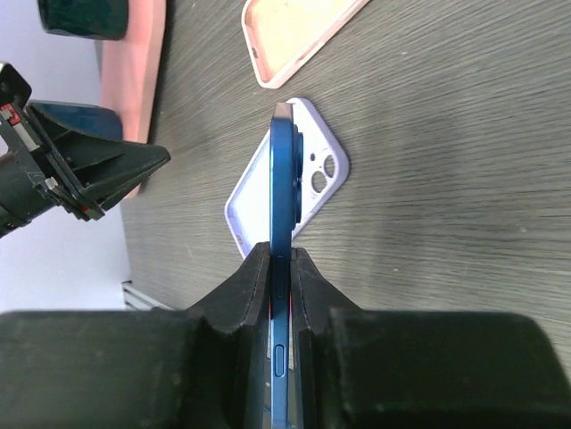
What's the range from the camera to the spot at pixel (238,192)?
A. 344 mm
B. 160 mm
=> A
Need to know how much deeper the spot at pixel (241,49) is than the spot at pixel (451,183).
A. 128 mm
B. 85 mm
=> A
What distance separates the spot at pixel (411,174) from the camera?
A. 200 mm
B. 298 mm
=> A
